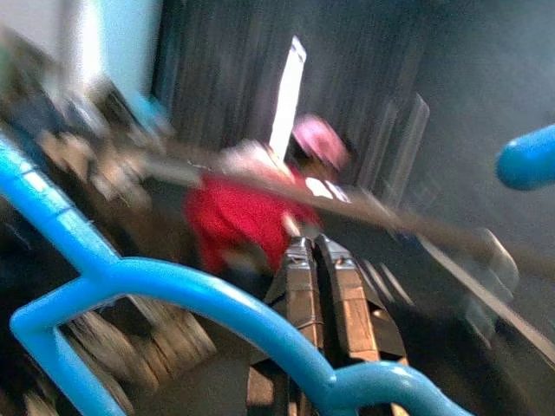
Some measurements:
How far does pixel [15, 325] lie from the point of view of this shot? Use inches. 2.7 in
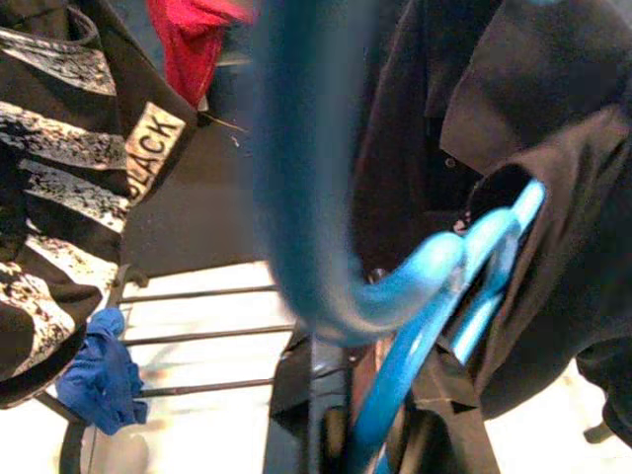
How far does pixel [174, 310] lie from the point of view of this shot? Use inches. 38.4 in
